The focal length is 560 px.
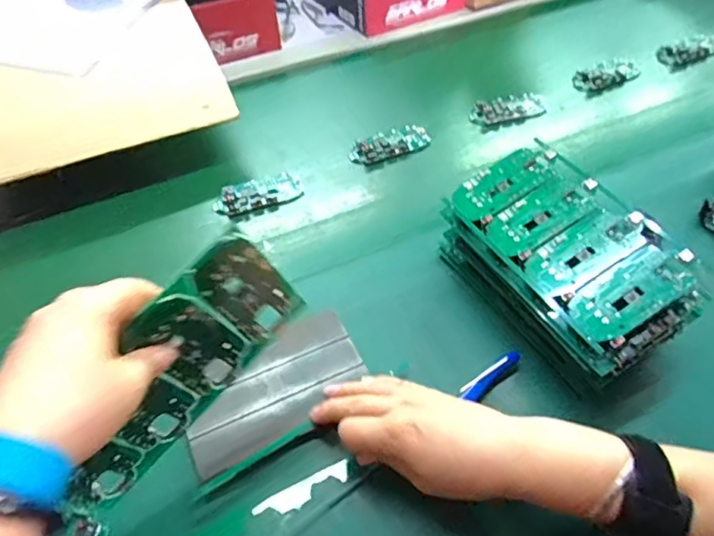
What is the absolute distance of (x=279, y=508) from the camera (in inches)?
15.85

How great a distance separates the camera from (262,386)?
45.4 cm

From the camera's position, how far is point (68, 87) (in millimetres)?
649

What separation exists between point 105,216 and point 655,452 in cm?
61.3

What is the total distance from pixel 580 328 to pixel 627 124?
0.404 m

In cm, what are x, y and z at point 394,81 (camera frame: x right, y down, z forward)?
(6.4, -31.8, 96.1)

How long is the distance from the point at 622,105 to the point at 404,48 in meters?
0.360

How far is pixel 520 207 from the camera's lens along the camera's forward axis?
18.91 inches

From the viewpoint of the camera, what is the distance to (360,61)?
0.944 meters

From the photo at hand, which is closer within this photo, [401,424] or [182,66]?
[401,424]

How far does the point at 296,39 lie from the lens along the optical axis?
881 millimetres

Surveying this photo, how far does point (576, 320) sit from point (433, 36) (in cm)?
66.2

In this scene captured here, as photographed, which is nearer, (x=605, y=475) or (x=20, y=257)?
(x=605, y=475)

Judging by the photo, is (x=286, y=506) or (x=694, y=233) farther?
(x=694, y=233)

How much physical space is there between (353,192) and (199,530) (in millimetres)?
379

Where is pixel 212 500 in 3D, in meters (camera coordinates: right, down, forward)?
(-0.104, 0.168, 0.406)

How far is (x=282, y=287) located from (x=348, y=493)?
0.156 m

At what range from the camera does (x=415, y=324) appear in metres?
0.500

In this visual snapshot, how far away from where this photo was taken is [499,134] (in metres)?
0.707

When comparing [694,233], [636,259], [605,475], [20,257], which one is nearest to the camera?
[605,475]

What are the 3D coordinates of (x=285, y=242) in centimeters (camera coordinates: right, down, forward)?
(-7.5, -2.7, 58.8)

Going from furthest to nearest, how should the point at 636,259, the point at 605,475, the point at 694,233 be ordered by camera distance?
the point at 694,233
the point at 636,259
the point at 605,475

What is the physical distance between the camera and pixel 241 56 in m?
0.836
